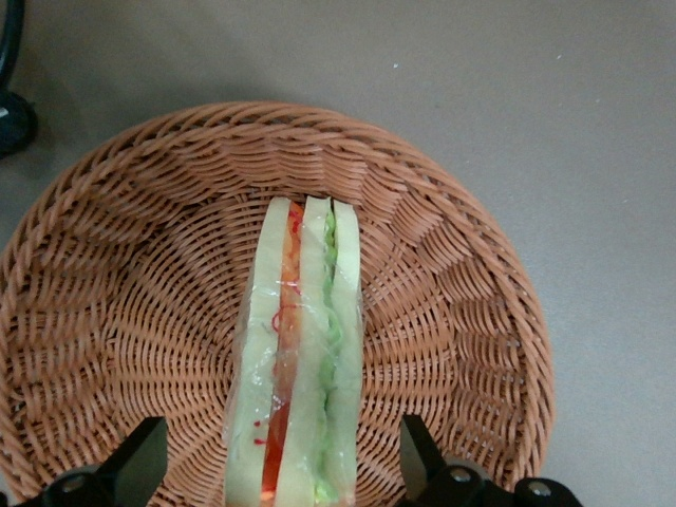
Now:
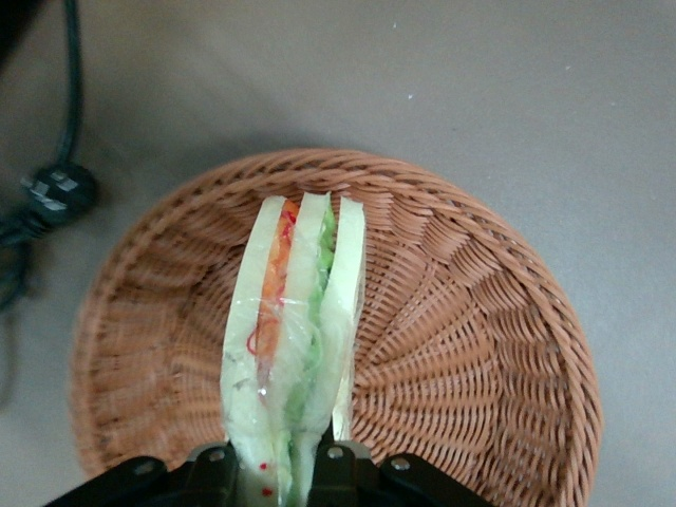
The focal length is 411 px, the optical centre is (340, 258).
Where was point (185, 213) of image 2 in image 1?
[133, 159]
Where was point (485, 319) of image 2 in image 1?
[448, 308]
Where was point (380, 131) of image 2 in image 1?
[360, 98]
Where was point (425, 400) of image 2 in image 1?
[379, 386]
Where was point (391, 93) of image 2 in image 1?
[376, 58]
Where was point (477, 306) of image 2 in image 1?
[442, 294]
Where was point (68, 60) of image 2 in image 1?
out of view
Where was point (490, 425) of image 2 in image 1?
[441, 416]
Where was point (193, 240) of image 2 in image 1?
[142, 191]
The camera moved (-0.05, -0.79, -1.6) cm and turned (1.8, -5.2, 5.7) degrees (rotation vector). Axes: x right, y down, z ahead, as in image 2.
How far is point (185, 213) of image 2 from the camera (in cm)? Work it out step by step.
Match in image 1: (133, 159)
Lens distortion: small
Corrected for the turn = (133, 159) rotated by (-1.8, 5.2, -5.7) degrees = (171, 194)
Disparity in y = 194 − 213 = -19 px
Pixels from centre = 194 − 258 = -64 px
Depth = (focal length × move down − pixels from centre × move ahead) / disparity = (411 × (-0.79) − (-64) × (-1.6)) / (-19) = (-324.69 − 102.4) / (-19) = -427.09 / (-19) = 22.5 cm
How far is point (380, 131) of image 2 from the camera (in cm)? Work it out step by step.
Match in image 1: (360, 98)
Lens distortion: small
Corrected for the turn = (360, 98) rotated by (-1.8, 5.2, -5.7) degrees = (382, 109)
Disparity in y = 109 − 131 = -22 px
Pixels from centre = 109 − 258 = -149 px
Depth = (focal length × move down − pixels from centre × move ahead) / disparity = (411 × (-0.79) − (-149) × (-1.6)) / (-22) = (-324.69 − 238.4) / (-22) = -563.09 / (-22) = 25.6 cm
